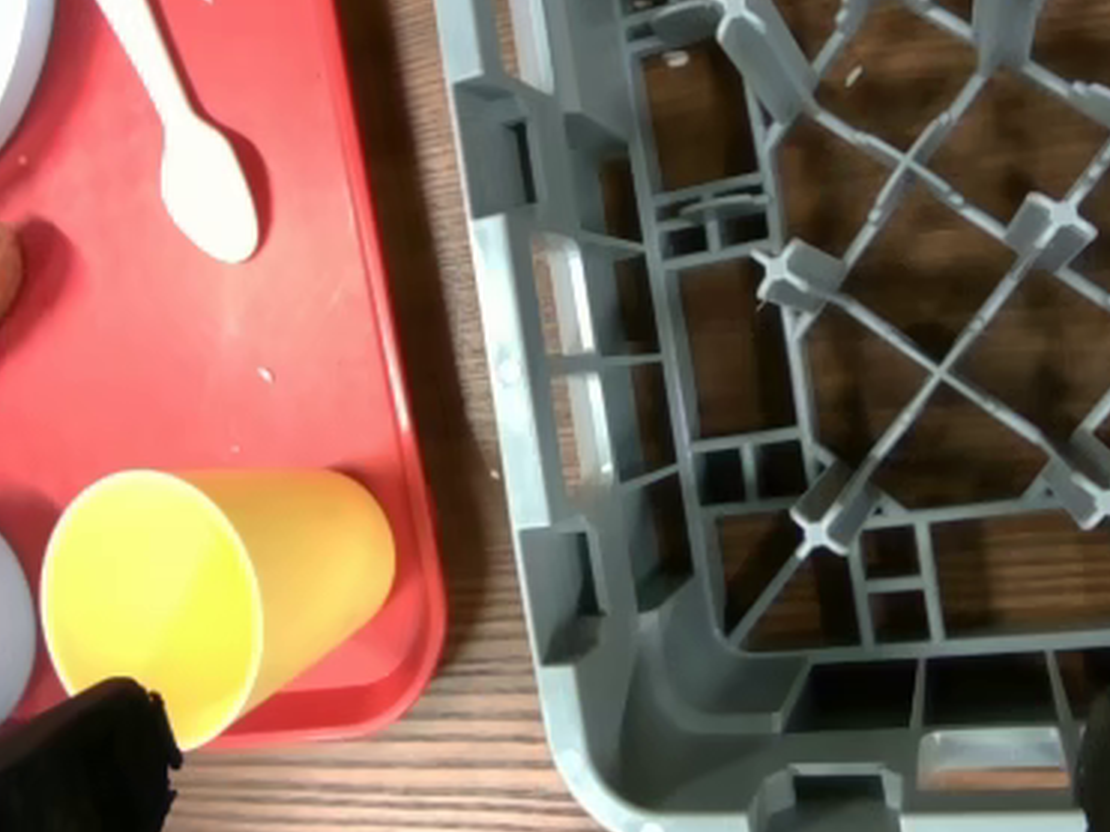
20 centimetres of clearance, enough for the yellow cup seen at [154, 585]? Yep.
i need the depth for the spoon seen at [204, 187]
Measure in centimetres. 34.2
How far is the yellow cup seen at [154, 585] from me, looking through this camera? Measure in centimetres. 29.3
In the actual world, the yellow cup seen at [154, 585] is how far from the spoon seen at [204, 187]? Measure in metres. 0.139
